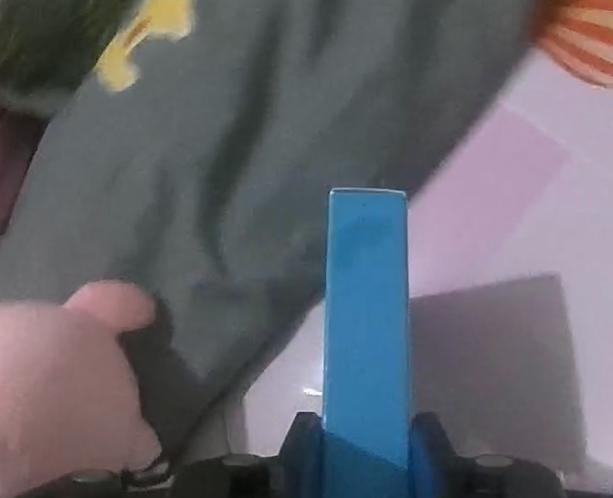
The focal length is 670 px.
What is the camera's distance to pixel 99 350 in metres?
0.241

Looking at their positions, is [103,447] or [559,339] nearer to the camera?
[559,339]

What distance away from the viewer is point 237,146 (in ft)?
0.810

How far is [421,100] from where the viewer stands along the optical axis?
231 millimetres

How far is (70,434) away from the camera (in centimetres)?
22.0

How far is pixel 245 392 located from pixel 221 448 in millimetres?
24

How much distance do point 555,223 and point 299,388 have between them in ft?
0.354

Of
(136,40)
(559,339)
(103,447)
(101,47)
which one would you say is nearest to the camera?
(559,339)

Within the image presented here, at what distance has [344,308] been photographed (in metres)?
0.140

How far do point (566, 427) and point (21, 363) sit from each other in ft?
0.589

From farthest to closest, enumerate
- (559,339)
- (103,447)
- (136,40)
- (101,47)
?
1. (101,47)
2. (136,40)
3. (103,447)
4. (559,339)

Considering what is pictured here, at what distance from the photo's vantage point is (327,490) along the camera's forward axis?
0.407 ft

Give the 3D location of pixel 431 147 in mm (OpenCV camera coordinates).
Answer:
(44, -36, 236)

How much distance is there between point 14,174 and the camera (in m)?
0.428

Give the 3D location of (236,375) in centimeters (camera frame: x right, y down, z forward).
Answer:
(-2.7, 4.7, 25.4)

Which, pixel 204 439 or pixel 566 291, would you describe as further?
pixel 204 439

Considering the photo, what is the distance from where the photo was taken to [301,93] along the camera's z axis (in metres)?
0.240

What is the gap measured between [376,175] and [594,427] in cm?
11.2

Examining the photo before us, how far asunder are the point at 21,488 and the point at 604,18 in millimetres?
260

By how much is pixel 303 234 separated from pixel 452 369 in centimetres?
7.0

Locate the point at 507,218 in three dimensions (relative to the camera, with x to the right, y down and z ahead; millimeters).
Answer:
(67, -10, 223)

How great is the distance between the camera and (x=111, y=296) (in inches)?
10.07

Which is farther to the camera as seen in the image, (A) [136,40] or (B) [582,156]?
(A) [136,40]
